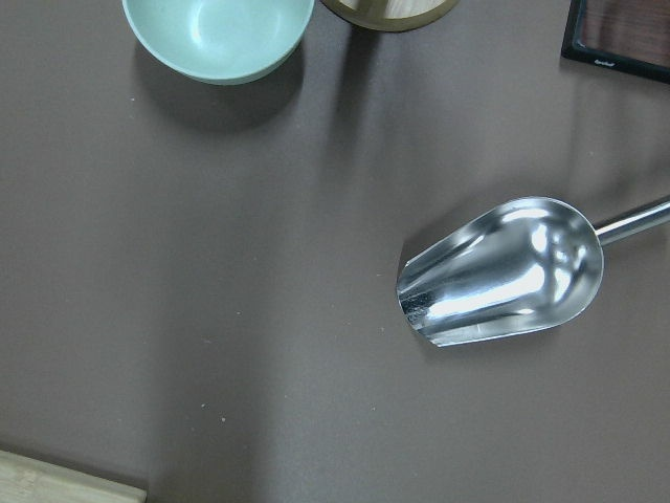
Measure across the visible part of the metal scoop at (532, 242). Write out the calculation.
True size ~ 9.6 cm
Opposite edges: (523, 198), (550, 326)
Apparent size = sqrt((550 - 523)**2 + (326 - 198)**2) = 131 px
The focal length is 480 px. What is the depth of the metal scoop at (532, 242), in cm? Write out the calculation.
Distance from the camera = focal length * true size / apparent size = 480 * 9.6 / 131 = 35.2 cm
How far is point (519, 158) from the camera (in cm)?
39.5
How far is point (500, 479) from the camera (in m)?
0.384
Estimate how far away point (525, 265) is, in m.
0.360
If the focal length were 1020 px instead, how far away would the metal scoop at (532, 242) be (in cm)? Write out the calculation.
Distance from the camera = focal length * true size / apparent size = 1020 * 9.6 / 131 = 74.7 cm
